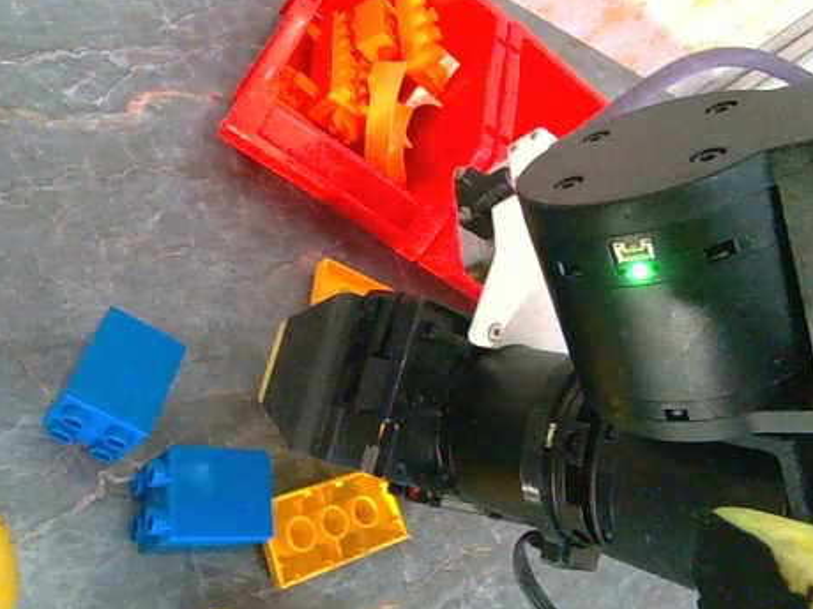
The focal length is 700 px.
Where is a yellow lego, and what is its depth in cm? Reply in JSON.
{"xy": [340, 519], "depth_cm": 27.8}
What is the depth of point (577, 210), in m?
0.14
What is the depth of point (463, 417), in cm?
21.9
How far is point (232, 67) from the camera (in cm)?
39.0
